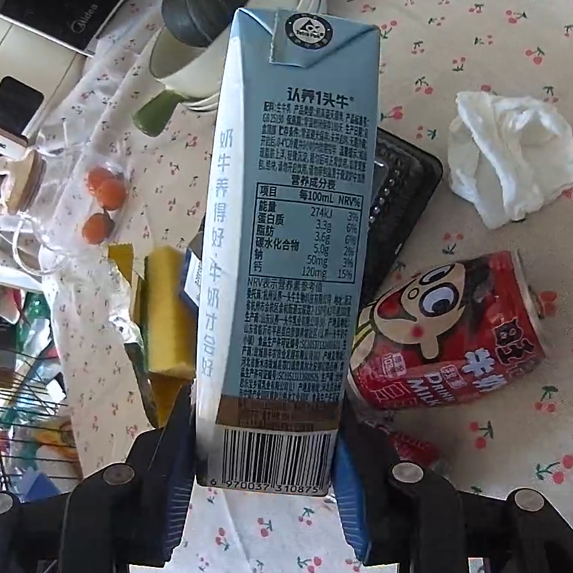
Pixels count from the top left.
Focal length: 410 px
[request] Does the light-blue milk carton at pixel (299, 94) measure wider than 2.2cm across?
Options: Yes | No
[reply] Yes
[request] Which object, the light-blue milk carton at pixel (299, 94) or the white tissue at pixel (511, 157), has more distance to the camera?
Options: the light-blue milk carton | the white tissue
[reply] the white tissue
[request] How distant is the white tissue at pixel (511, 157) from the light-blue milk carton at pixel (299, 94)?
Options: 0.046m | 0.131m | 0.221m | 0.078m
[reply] 0.131m
